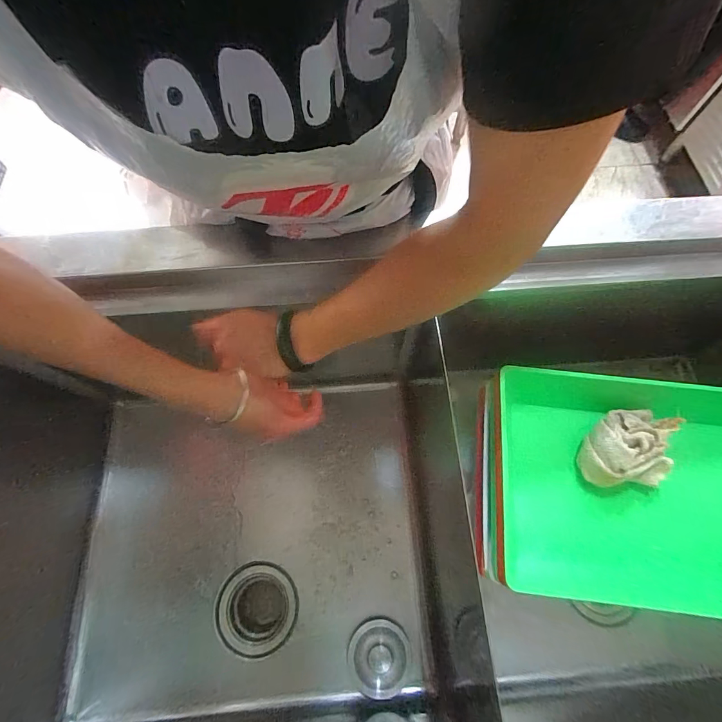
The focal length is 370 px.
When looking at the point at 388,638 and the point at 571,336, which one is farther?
the point at 571,336

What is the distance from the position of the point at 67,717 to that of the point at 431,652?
1.498 ft

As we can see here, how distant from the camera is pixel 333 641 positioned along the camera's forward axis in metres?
0.504

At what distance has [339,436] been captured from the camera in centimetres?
60.7

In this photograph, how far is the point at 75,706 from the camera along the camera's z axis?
0.465 m

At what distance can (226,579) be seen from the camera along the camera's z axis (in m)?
0.537

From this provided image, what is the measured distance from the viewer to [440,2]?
15.2cm

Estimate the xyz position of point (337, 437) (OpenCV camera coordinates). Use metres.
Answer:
(-0.038, 0.125, 0.606)

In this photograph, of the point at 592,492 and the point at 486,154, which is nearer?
the point at 486,154

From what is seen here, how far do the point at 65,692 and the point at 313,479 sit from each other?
39.1cm

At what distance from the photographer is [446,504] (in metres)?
0.545

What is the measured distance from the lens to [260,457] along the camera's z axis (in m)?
0.596

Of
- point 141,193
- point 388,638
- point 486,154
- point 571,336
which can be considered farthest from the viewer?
point 571,336

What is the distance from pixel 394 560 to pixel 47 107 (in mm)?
584

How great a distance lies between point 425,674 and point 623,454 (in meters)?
0.372

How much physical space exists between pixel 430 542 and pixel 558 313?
20.01 inches

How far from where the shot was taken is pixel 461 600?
0.487 metres

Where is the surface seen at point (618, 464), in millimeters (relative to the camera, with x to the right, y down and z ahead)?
(312, 125, 450)

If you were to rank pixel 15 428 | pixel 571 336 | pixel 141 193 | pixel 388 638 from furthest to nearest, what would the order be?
1. pixel 571 336
2. pixel 388 638
3. pixel 15 428
4. pixel 141 193

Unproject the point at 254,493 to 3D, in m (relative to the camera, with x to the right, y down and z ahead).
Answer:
(-0.167, 0.207, 0.582)

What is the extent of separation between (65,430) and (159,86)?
1.789 feet

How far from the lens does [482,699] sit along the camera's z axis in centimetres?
43.3

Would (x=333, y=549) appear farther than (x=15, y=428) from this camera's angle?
Yes
